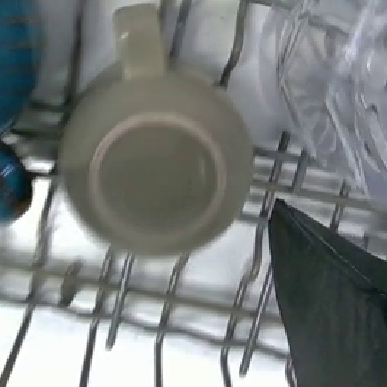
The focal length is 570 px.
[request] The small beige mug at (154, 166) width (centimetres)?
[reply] Around 5.6 centimetres, I'd say.
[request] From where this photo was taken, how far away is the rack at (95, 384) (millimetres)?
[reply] I'd estimate 261 millimetres.
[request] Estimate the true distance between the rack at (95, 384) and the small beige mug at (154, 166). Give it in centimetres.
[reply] I'd say 14.1 centimetres.
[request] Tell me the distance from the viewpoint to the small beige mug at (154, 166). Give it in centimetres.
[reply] Somewhere near 16.7 centimetres.
